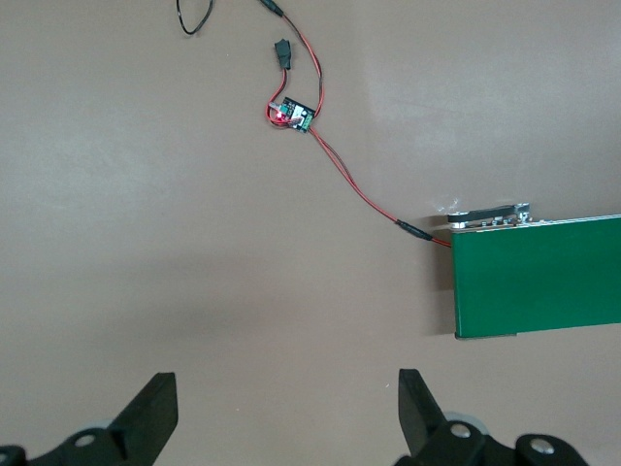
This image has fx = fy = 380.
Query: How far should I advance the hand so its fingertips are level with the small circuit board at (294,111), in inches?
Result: I'd say 15 inches.
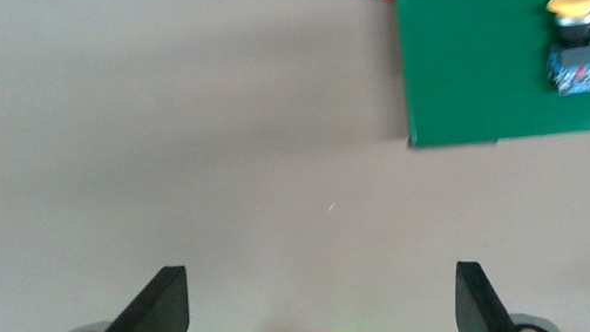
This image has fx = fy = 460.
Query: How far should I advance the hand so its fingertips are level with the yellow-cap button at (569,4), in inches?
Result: I'd say 8 inches.
